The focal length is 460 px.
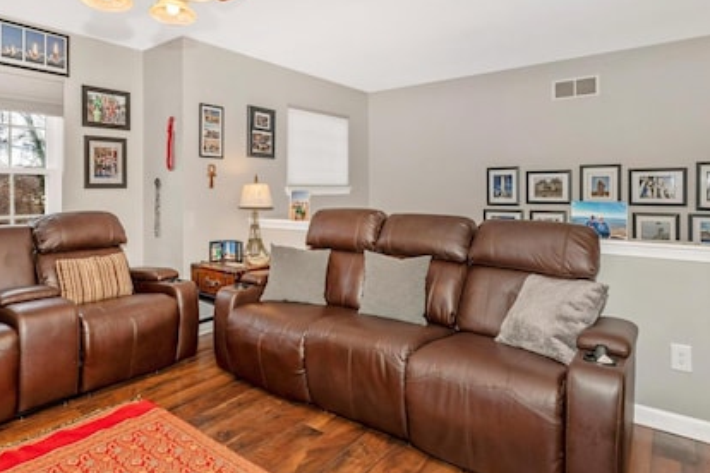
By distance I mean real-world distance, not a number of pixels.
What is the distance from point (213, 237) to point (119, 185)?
99 centimetres

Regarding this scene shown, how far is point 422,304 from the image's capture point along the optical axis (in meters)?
2.86

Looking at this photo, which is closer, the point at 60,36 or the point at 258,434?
the point at 258,434

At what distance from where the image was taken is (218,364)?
3311 millimetres

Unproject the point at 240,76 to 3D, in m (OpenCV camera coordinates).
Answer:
(-1.12, -1.57, 4.34)

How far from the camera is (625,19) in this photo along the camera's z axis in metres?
3.79

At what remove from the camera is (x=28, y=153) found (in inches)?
137

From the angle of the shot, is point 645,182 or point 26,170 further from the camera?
point 645,182

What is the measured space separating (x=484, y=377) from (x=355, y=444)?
2.55 ft

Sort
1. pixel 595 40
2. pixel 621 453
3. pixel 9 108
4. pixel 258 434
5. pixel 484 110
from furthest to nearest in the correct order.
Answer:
pixel 484 110 → pixel 595 40 → pixel 9 108 → pixel 258 434 → pixel 621 453

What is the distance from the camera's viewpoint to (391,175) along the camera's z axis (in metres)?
6.16

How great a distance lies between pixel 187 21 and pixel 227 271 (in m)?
2.13

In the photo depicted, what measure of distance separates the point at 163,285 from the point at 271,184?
5.96 ft

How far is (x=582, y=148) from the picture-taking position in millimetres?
4885

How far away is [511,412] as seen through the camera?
2.07 m

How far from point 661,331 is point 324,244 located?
204 cm

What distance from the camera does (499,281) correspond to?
2.74 metres

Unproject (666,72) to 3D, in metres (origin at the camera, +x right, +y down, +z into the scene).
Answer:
(2.79, -1.50, 4.43)

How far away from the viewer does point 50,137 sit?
3.61 metres

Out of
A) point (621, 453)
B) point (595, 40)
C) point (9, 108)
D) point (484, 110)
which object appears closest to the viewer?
point (621, 453)

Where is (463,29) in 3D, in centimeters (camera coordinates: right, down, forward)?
(90, -175, 393)

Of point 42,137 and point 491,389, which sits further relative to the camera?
point 42,137

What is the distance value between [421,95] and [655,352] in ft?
13.0
